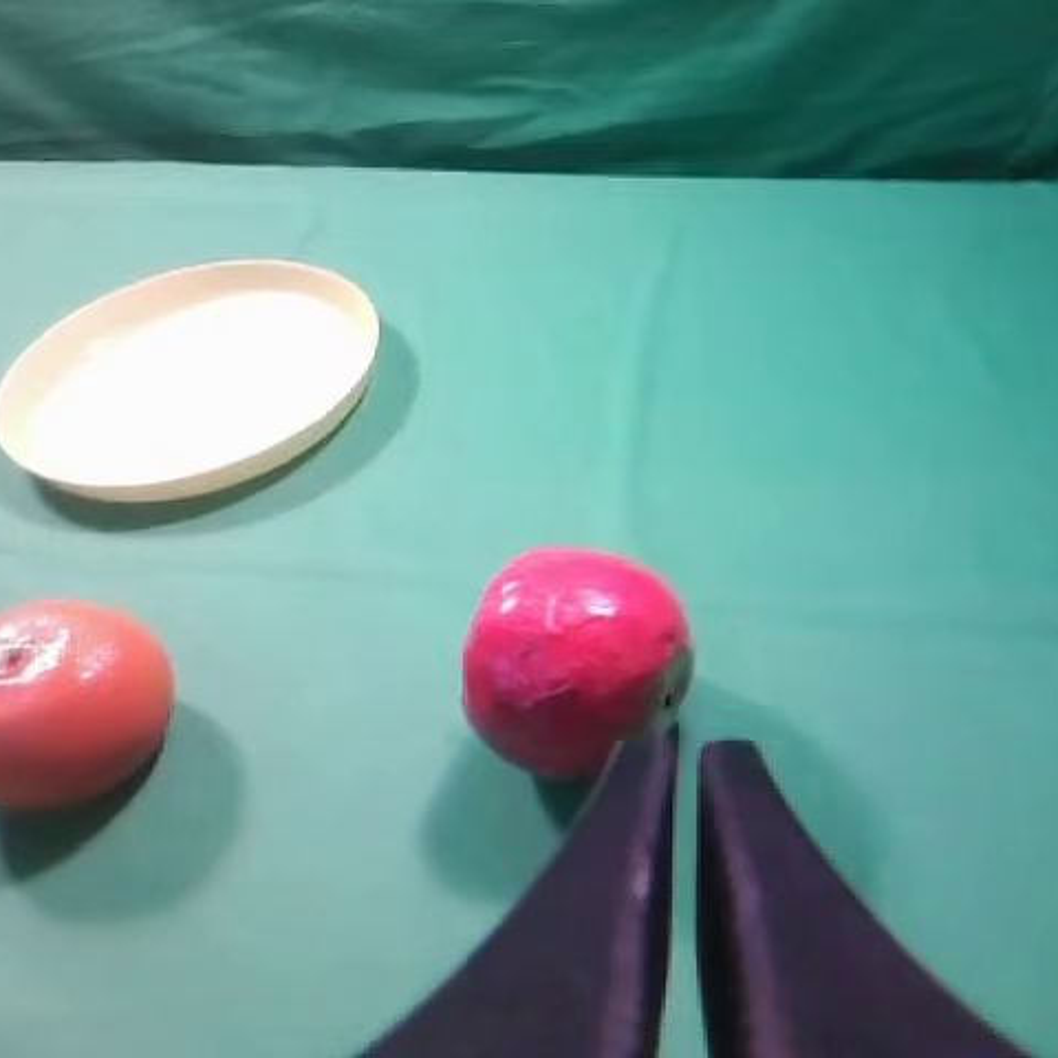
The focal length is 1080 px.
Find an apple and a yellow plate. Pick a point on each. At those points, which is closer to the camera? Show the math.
Apple: pixel (578, 651), depth: about 34.4 cm
Yellow plate: pixel (186, 384), depth: about 57.3 cm
Depths: 34.4 < 57.3
Answer: apple
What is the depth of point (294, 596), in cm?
46.7
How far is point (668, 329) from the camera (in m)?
0.59
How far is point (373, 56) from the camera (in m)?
0.73
